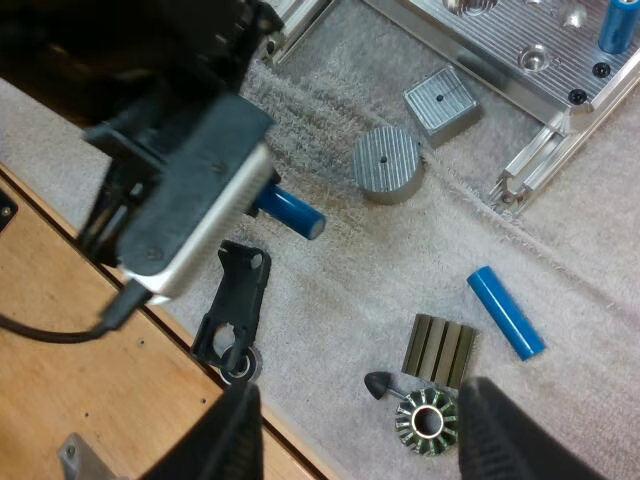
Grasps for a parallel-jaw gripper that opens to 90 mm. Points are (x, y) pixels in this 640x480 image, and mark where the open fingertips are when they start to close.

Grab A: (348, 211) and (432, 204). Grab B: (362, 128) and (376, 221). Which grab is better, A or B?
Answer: B

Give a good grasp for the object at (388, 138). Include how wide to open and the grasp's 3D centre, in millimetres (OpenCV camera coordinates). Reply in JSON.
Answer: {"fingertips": [[348, 171], [432, 167]], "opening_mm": 62, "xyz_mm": [46, -60, 450]}

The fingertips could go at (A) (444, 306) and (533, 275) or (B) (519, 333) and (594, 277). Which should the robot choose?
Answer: A

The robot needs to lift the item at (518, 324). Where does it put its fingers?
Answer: [[479, 329], [530, 297]]

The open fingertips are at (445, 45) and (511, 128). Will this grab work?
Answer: No

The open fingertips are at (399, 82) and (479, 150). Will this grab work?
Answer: Yes

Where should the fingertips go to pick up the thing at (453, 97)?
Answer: [[416, 79], [469, 147]]

